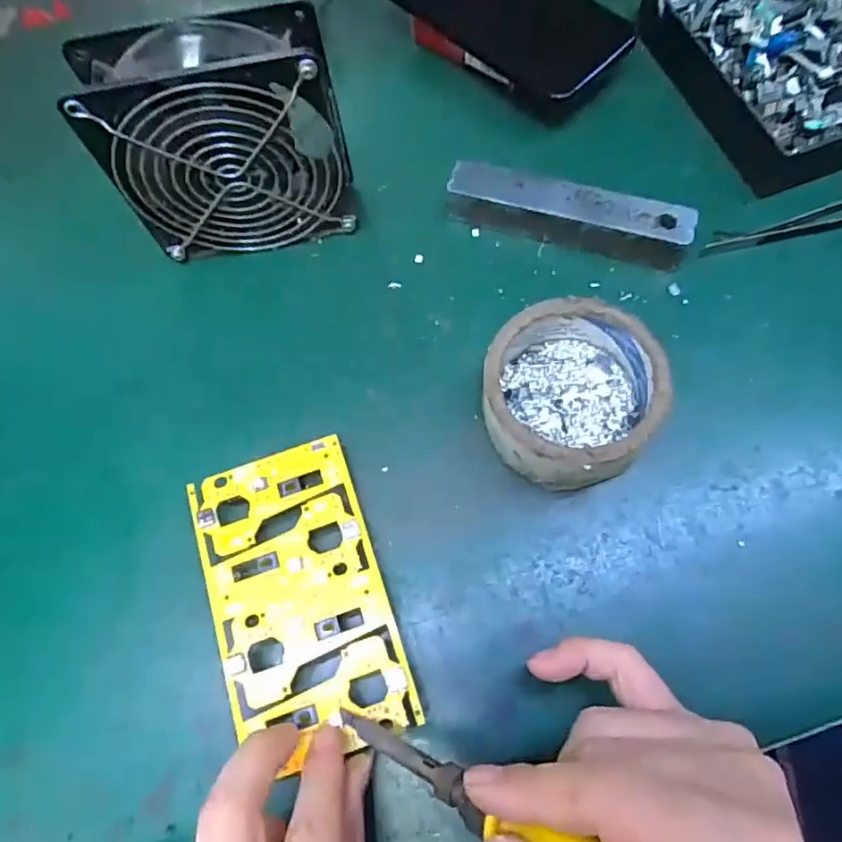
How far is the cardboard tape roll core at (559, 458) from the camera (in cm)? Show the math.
Edge pixels: (574, 298), (574, 489)
True size ≈ 9.6 cm
Apparent size = 489 − 298 = 191 px
Focal length ≈ 610 px
Depth = focal length × true size ÷ apparent size = 610 × 9.6 ÷ 191 = 30.7 cm
